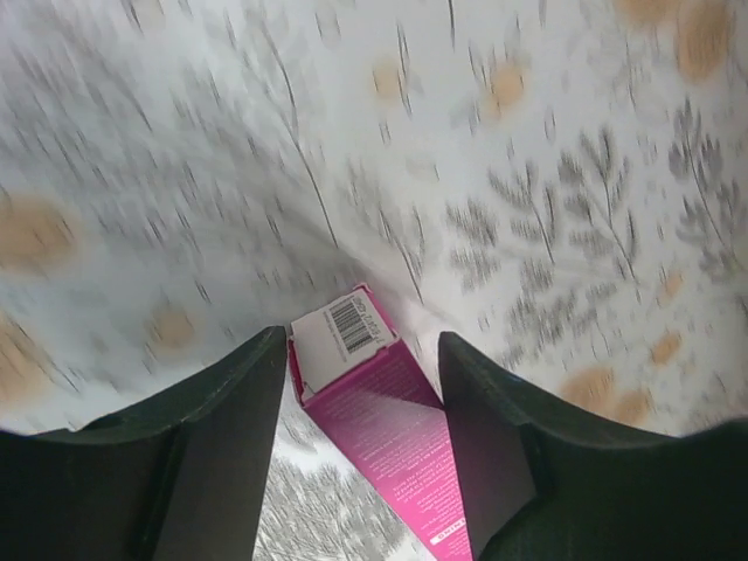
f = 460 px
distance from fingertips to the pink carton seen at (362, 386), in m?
0.026 m
